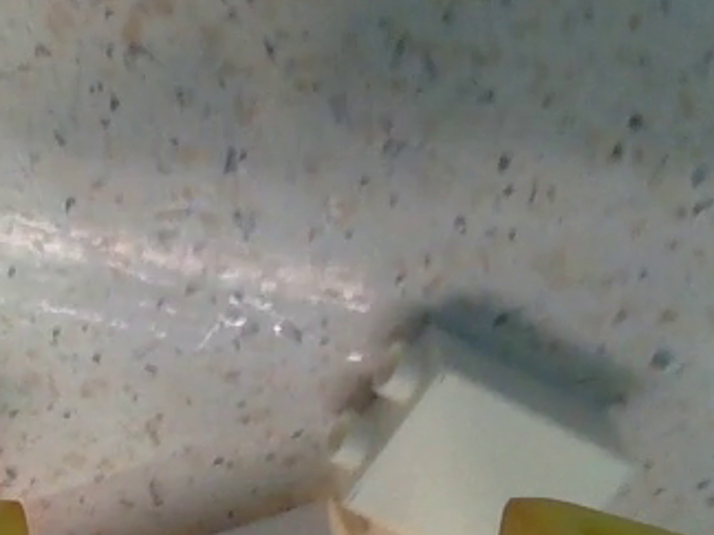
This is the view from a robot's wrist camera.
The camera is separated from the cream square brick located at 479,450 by 0.15 metres.
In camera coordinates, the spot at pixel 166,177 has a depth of 0.14 metres.
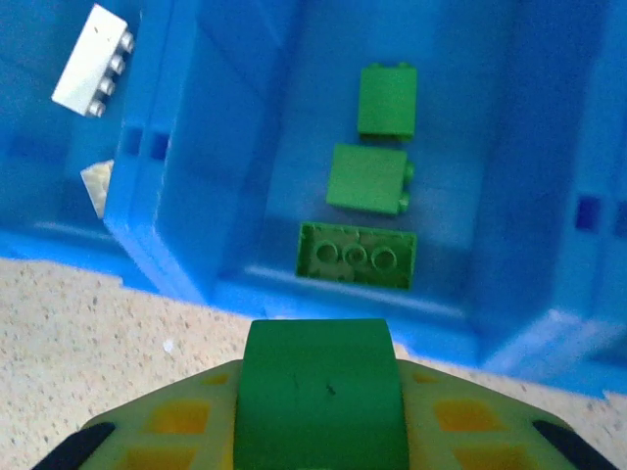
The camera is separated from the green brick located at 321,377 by 0.07 metres.
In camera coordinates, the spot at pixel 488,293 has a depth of 0.17 metres.
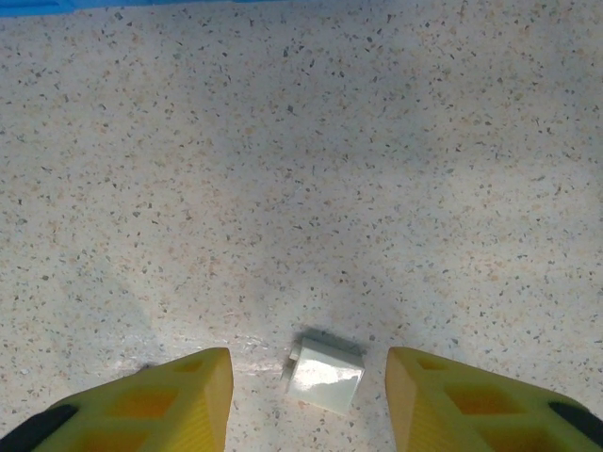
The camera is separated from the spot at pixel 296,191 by 0.22 metres.
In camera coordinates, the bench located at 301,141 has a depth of 0.21 metres.
